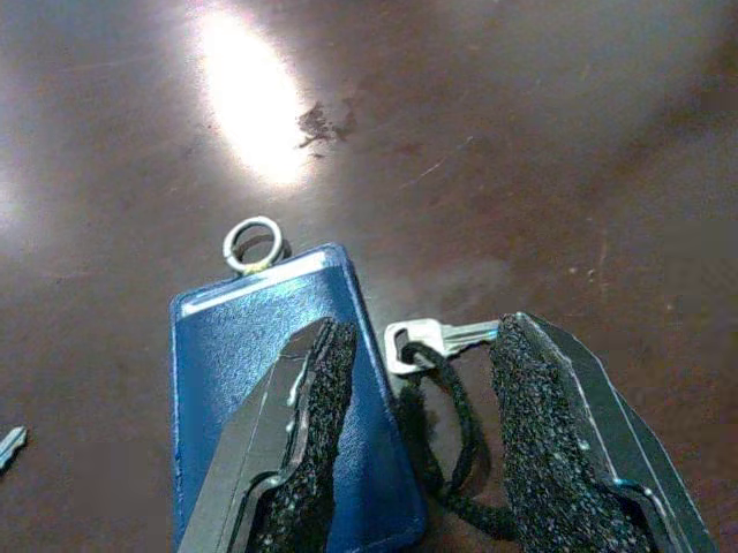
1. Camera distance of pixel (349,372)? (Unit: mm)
About 102 millimeters.
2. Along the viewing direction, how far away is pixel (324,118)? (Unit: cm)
About 22.3 centimeters.
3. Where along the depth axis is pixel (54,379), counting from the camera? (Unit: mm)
About 167 millimeters.
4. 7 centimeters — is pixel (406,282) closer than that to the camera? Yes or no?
No.
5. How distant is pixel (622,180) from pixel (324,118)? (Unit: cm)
About 13.1 centimeters.
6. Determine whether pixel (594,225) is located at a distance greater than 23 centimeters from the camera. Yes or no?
No.
